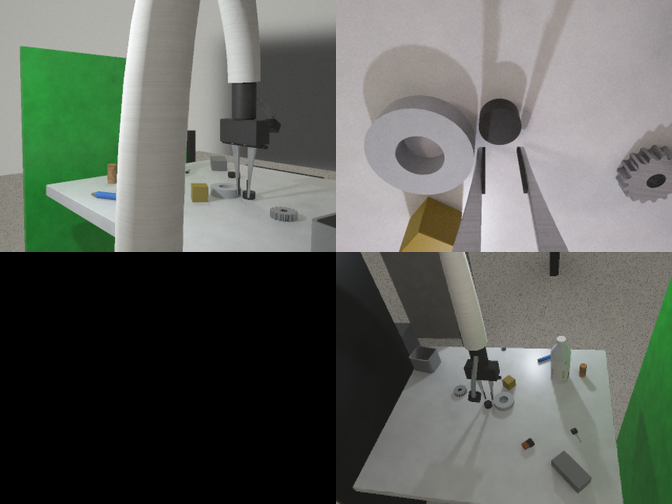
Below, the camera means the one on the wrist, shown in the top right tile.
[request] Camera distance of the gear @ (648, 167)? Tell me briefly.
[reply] The gear @ (648, 167) is at a depth of 7.1 in.
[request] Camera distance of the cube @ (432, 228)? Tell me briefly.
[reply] The cube @ (432, 228) is at a depth of 7.2 in.
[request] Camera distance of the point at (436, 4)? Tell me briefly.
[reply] The point at (436, 4) is at a depth of 5.1 in.
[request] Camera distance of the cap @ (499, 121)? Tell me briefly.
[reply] The cap @ (499, 121) is at a depth of 6.0 in.
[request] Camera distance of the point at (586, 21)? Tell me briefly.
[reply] The point at (586, 21) is at a depth of 5.5 in.
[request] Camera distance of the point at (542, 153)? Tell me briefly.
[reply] The point at (542, 153) is at a depth of 7.3 in.
